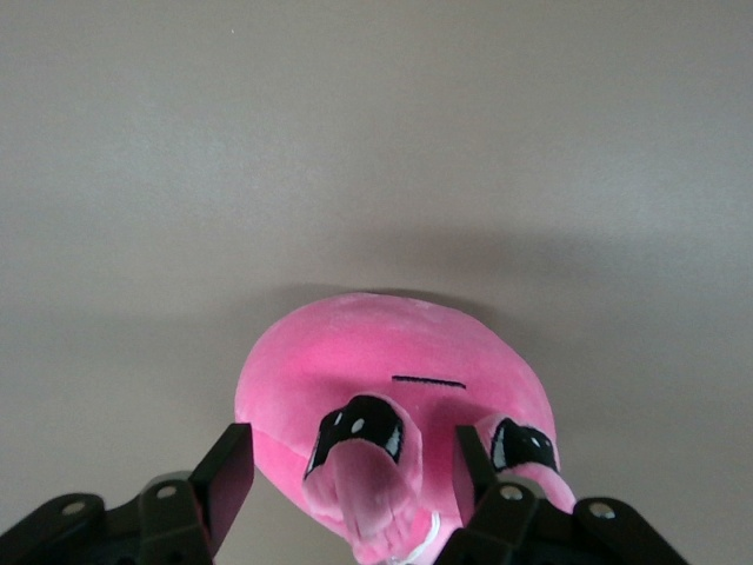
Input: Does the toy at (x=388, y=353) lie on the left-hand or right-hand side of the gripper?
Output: right
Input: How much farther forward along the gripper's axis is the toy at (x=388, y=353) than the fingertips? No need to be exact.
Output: 5cm
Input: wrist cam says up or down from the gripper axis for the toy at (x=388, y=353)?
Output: up
